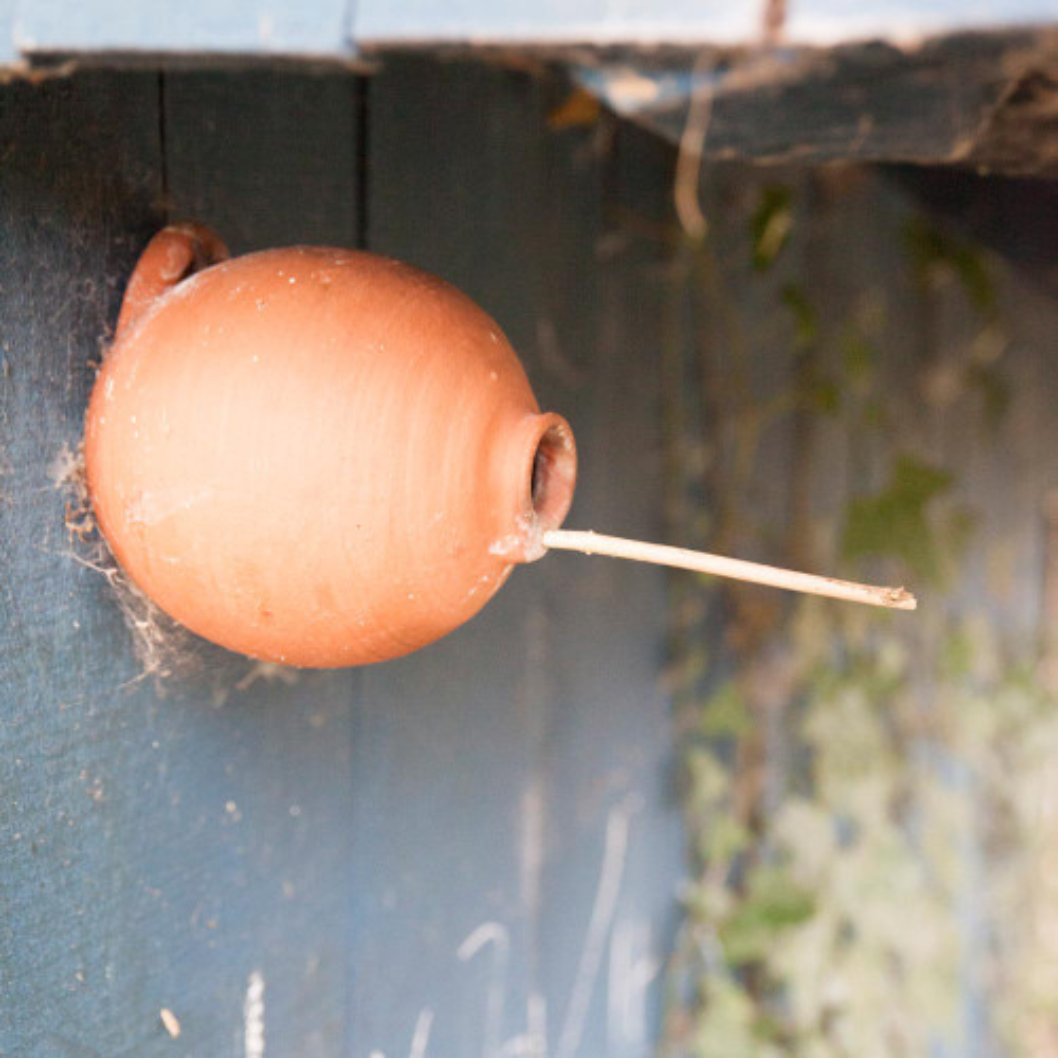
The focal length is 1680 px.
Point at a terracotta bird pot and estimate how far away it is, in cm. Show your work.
Position in the image: (318, 449)
Endpoints: (102, 369), (542, 534)
Apparent span = √((542 - 102)² + (534 - 369)²) = 470 px
Actual span ≈ 17.1 cm
Distance = focal length · actual span / apparent span = 1680 · 17.1 / 470 = 61.1 cm
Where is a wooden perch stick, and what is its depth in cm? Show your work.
Position in the image: (726, 568)
Endpoints: (544, 534), (913, 602)
Apparent span = √((913 - 544)² + (602 - 534)²) = 375 px
Actual span ≈ 13.4 cm
Distance = focal length · actual span / apparent span = 1680 · 13.4 / 375 = 60.0 cm
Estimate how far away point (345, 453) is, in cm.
60.0
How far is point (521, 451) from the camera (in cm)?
62.8
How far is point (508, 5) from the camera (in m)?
0.493
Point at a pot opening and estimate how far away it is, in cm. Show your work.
Position in the image: (553, 475)
Endpoints: (546, 530), (557, 417)
Apparent span = √((557 - 546)² + (530 - 417)²) = 114 px
Actual span ≈ 4.5 cm
Distance = focal length · actual span / apparent span = 1680 · 4.5 / 114 = 66.3 cm
